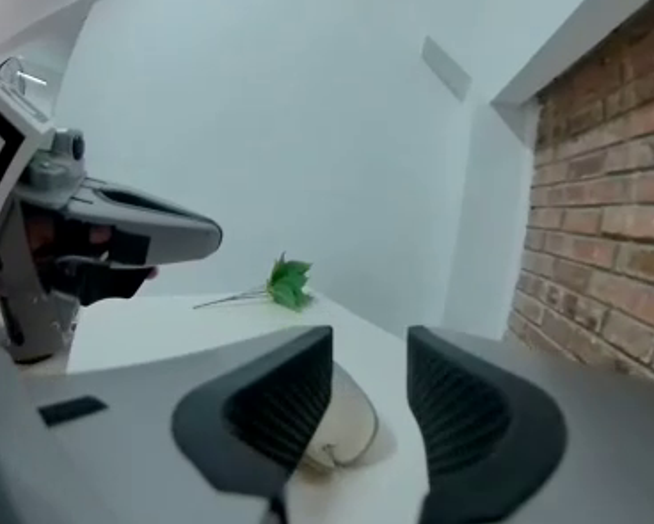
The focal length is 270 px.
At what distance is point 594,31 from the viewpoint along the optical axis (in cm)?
20.5

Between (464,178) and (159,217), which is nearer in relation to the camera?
(159,217)

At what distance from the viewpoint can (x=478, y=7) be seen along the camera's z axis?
53.3cm

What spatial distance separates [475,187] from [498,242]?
6.93 inches

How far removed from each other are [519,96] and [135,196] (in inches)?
33.39

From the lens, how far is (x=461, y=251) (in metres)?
0.714

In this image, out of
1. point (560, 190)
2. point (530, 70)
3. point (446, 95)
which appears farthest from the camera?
point (446, 95)

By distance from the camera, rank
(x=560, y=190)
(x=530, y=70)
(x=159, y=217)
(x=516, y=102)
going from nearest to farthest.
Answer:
(x=159, y=217) → (x=530, y=70) → (x=560, y=190) → (x=516, y=102)

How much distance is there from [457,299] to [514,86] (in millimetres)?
620

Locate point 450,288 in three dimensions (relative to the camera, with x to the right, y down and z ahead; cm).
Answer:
(35.4, 8.9, 74.2)

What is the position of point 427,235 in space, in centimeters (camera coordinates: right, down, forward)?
(33.8, -8.1, 86.4)

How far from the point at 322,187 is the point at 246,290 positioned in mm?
495

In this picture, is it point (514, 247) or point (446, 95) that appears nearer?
point (514, 247)

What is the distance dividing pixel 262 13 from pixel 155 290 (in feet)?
4.362

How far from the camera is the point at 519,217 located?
64.7 cm

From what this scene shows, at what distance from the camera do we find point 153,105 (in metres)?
1.019

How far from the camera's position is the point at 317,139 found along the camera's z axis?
2.923 ft

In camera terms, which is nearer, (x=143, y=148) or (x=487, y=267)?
(x=487, y=267)

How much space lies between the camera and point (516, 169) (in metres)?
0.625

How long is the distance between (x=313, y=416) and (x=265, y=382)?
0.043 meters

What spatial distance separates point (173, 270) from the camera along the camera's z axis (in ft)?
3.708

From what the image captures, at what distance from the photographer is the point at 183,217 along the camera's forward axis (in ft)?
0.574

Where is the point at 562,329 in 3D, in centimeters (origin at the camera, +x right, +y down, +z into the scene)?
(47.5, 17.1, 44.4)
